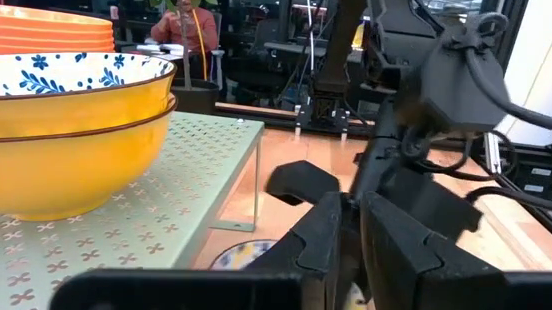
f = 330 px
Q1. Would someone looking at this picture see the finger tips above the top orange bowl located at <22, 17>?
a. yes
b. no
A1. b. no

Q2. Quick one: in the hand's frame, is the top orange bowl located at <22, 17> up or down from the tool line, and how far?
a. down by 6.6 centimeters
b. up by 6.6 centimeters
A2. b. up by 6.6 centimeters

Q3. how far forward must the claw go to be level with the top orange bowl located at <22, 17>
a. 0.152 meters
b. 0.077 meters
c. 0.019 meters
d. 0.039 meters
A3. a. 0.152 meters

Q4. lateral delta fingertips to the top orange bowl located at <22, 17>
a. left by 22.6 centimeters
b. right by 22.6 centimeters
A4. a. left by 22.6 centimeters

